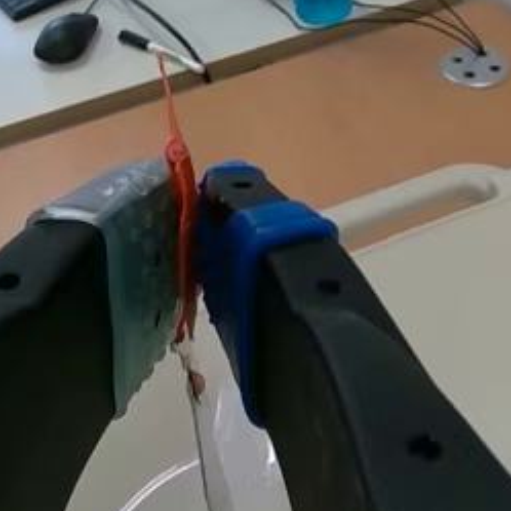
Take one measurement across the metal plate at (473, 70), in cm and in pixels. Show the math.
True size ≈ 7.4 cm
Opposite edges: (440, 67), (509, 67)
Apparent size = 509 − 440 = 69 px
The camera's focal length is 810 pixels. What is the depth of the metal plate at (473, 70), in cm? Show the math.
Distance = focal length × true size / apparent size = 810 × 7.4 / 69 = 86.9 cm
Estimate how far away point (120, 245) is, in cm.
10.6
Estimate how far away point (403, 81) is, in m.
0.866
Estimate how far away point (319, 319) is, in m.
0.085
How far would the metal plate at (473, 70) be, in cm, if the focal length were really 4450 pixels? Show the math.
Distance = focal length × true size / apparent size = 4450 × 7.4 / 69 = 477.2 cm
